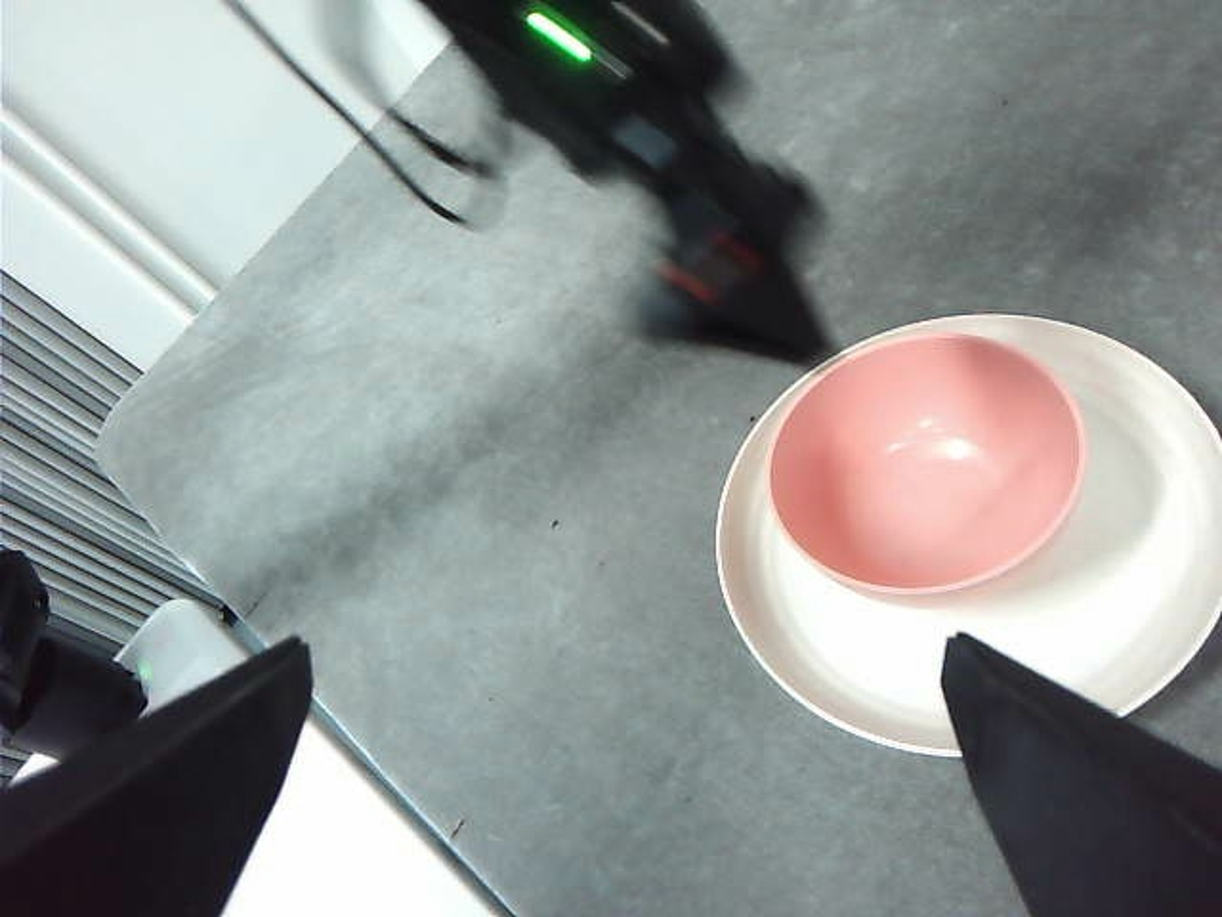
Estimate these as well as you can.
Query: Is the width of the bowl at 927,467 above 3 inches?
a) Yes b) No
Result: a)
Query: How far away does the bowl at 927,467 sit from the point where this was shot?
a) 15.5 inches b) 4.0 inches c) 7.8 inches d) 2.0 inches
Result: a)
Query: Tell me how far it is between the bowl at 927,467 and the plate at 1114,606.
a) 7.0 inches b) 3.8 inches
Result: b)
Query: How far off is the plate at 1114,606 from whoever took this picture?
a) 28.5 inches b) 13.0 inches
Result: b)
